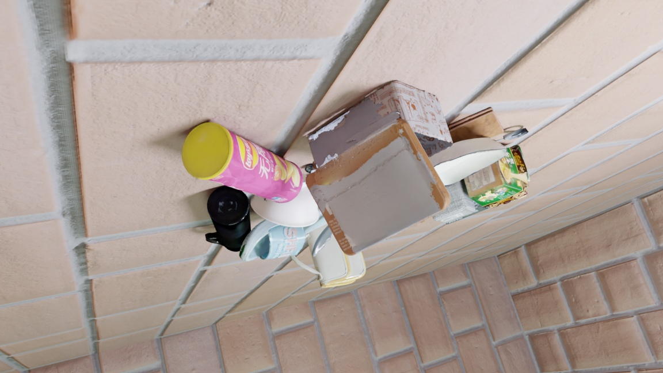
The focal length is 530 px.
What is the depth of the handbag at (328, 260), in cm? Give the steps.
Edges: (306, 233), (362, 276)
Physical span across the view: about 16.7 cm
Span in pixels = sqrt((362 - 306)^2 + (276 - 233)^2) = 71 px
Depth = focal length * physical span / span in pixels = 530 * 16.7 / 71 = 124.7 cm
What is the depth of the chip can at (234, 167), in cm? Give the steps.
Edges: (184, 139), (297, 196)
Physical span across the view: about 17.6 cm
Span in pixels = sqrt((297 - 184)^2 + (196 - 139)^2) = 127 px
Depth = focal length * physical span / span in pixels = 530 * 17.6 / 127 = 73.4 cm
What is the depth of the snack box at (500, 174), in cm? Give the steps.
Edges: (465, 190), (527, 168)
Physical span across the view: about 13.4 cm
Span in pixels = sqrt((527 - 465)^2 + (190 - 168)^2) = 66 px
Depth = focal length * physical span / span in pixels = 530 * 13.4 / 66 = 107.6 cm
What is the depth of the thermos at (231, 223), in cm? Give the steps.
Edges: (228, 186), (228, 250)
Physical span across the view: about 11.7 cm
Span in pixels = 250 - 186 = 64 px
Depth = focal length * physical span / span in pixels = 530 * 11.7 / 64 = 96.9 cm
